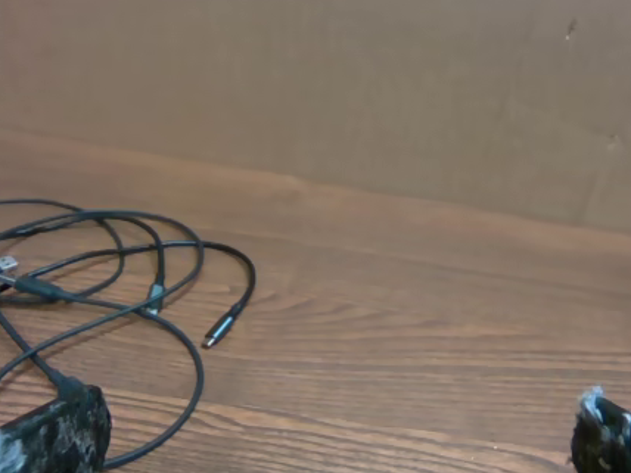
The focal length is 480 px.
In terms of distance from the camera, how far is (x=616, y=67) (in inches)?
20.77

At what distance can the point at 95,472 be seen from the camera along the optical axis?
9.2cm

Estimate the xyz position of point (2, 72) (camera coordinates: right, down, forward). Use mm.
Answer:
(-383, -200, 614)

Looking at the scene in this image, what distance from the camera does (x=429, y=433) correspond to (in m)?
0.295

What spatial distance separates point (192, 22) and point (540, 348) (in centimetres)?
50.0

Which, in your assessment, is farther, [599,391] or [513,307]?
[513,307]

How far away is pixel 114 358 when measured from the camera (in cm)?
32.0

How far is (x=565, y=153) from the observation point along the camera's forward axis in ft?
1.891

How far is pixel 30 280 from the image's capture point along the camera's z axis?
13.94 inches

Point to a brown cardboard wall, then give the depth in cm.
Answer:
[389, 83], 56.3 cm

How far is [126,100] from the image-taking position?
0.609 m

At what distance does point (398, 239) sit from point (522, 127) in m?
0.219

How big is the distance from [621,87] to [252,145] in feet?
1.464

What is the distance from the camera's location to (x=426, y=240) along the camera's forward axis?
51.8cm

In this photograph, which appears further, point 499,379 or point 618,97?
point 618,97

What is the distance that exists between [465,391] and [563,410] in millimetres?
72

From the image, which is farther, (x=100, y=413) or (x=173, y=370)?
(x=173, y=370)

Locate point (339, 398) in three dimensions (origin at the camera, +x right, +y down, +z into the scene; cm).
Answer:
(1.6, 10.7, 31.2)
